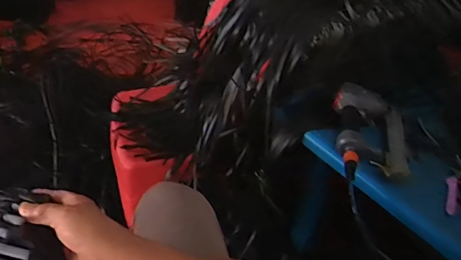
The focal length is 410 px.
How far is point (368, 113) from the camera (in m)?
0.80
